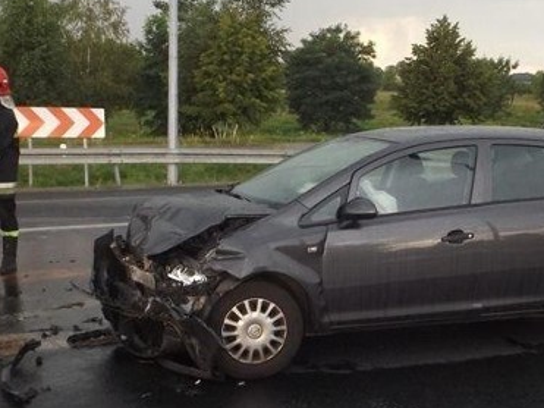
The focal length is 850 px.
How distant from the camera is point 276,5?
6404cm

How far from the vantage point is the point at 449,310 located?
573 cm

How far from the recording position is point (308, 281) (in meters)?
5.36

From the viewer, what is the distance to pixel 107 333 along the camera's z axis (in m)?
6.24

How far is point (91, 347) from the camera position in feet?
19.7

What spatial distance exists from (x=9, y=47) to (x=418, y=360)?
45.9m

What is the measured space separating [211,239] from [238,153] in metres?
13.8

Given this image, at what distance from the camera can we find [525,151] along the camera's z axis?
20.1 ft

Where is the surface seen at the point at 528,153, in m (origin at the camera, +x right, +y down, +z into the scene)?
(1.90, -0.37, 6.13)

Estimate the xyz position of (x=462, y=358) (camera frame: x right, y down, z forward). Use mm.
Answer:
(1328, 1079, 5805)

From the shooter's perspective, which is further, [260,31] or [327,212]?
[260,31]

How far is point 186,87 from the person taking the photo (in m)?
48.0

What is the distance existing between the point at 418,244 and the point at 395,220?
22 centimetres

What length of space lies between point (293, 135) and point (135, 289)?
41823 millimetres

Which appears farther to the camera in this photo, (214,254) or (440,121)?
(440,121)

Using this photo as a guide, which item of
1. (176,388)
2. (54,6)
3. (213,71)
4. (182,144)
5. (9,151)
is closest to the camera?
(176,388)

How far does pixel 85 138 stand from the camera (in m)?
21.5

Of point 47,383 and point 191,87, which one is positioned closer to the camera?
point 47,383

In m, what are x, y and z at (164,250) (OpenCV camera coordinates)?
(-0.66, 0.29, 5.34)

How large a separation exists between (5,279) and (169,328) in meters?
3.43

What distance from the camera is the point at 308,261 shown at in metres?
5.38

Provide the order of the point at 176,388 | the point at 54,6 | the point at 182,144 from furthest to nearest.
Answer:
the point at 54,6
the point at 182,144
the point at 176,388

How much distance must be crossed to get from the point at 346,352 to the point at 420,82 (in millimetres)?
41128
